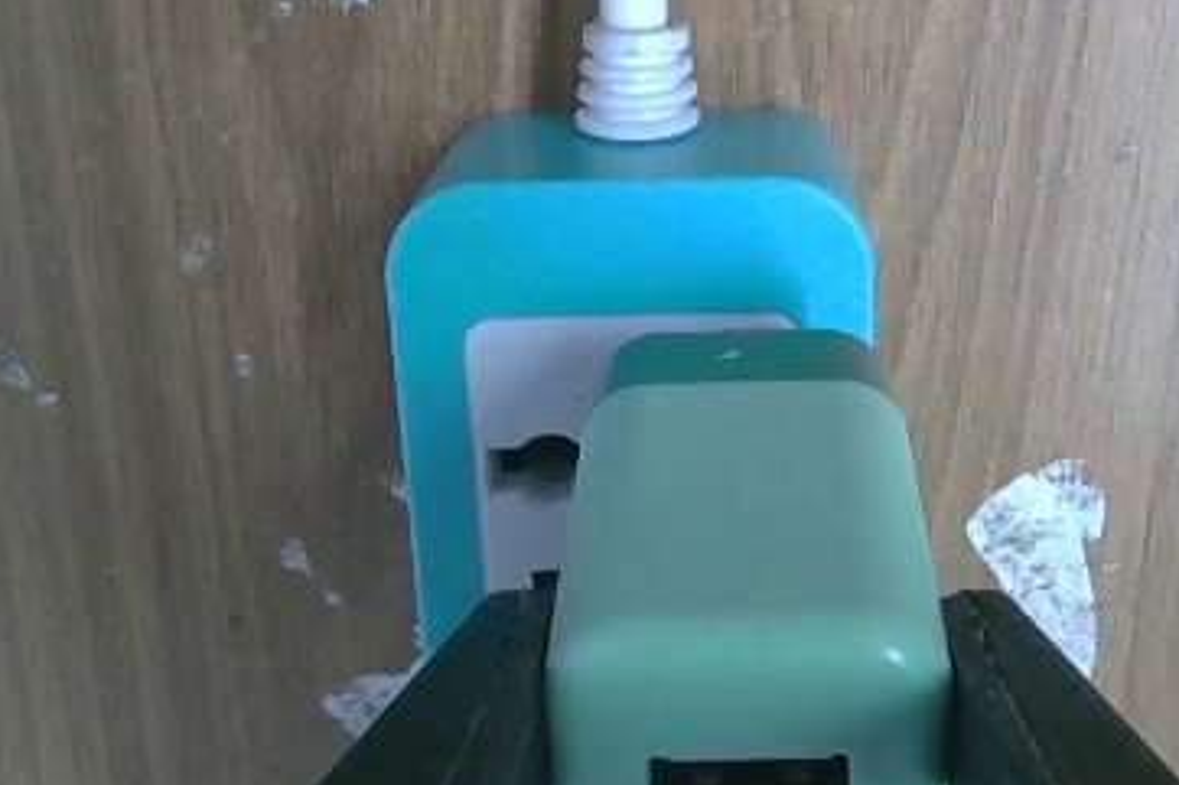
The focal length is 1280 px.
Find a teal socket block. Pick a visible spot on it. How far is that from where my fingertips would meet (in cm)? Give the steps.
Where the fingertips would meet: at (754, 670), depth ≈ 9.5 cm
Teal socket block: at (744, 656), depth ≈ 7.7 cm
Ahead = object depth - fingertip depth = 7.7 - 9.5 = -1.8 cm
Right of the fingertips ≈ -0.1 cm
Down from the fingertips ≈ -0.7 cm
Total distance = sqrt(ahead^2 + right^2 + down^2) = sqrt((-1.8)^2 + (-0.1)^2 + (-0.7)^2) = 1.9 cm
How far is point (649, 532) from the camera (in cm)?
8.7
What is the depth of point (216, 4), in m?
0.15
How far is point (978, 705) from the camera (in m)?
0.08
